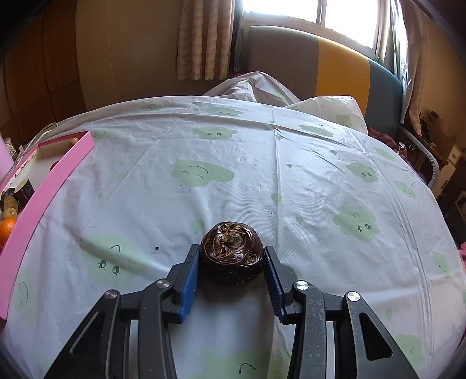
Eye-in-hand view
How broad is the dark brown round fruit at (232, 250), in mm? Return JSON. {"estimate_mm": 39}
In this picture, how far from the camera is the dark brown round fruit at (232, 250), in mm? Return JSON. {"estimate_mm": 104}
